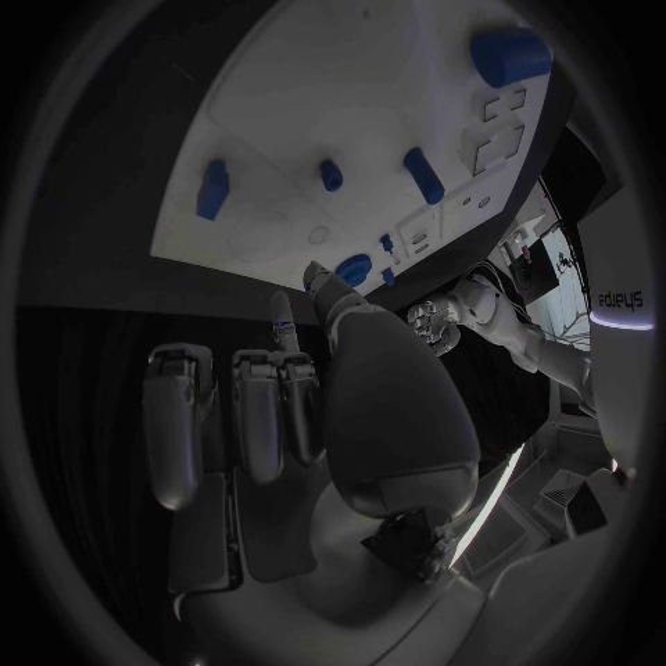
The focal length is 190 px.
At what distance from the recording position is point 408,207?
0.194 metres

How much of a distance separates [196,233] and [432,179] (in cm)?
18.5

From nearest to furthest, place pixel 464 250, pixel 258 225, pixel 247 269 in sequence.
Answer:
pixel 258 225
pixel 247 269
pixel 464 250

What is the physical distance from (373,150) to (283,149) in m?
0.064

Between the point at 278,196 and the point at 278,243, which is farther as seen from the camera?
the point at 278,243

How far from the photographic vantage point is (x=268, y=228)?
15.5 centimetres

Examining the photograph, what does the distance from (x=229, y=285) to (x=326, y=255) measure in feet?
0.407

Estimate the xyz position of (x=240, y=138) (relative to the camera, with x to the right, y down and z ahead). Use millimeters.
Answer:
(-48, -85, 74)

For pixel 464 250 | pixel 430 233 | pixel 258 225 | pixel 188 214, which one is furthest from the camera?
pixel 464 250

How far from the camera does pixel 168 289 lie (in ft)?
0.518

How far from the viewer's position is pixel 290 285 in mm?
262

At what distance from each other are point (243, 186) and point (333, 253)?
0.139m

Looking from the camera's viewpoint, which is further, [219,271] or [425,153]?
[219,271]

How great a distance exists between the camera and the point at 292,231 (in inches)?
6.72

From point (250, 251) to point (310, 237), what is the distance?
0.063 metres

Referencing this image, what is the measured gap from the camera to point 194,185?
0.091m

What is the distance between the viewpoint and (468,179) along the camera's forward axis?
0.161 meters

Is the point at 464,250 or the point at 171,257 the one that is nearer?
the point at 171,257

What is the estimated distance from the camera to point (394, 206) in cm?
18.7

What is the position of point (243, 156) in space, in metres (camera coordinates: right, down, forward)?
(-0.054, -0.090, 0.091)

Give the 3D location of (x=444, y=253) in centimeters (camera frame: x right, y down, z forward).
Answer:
(26.6, -14.5, 36.4)

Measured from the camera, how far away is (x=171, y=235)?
0.110 metres

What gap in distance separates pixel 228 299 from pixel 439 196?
247 millimetres
